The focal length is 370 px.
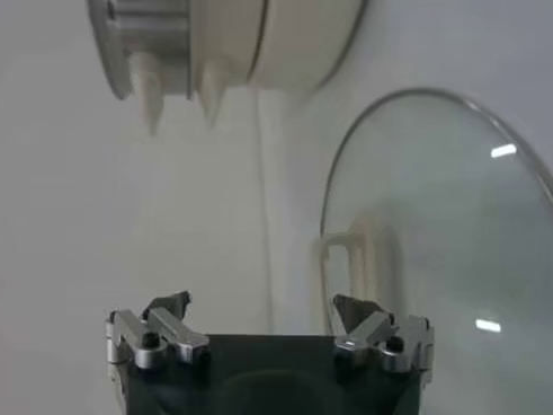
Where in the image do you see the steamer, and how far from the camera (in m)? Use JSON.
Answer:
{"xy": [225, 45], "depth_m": 0.312}

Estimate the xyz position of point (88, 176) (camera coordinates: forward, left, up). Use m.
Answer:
(0.642, 0.340, 0.056)

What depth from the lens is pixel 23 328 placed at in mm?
610

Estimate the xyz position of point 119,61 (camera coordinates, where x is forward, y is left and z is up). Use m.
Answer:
(0.301, 0.132, 0.122)

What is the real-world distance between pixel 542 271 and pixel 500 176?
2.09 inches

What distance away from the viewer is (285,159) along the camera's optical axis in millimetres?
556

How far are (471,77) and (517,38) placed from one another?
0.102 ft

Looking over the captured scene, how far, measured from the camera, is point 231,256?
0.682m

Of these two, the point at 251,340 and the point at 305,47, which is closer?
the point at 251,340

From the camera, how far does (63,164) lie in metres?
0.636

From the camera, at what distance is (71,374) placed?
2.034 feet

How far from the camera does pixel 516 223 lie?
20.6 centimetres

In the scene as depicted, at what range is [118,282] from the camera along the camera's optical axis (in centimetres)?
64.2

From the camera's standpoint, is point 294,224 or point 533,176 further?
point 294,224

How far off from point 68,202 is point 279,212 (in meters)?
0.379

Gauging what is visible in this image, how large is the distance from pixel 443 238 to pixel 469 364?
0.265 feet

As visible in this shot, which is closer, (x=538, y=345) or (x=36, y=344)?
(x=538, y=345)

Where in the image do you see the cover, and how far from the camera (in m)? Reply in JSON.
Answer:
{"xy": [448, 248], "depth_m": 0.254}

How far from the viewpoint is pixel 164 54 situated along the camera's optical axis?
302mm
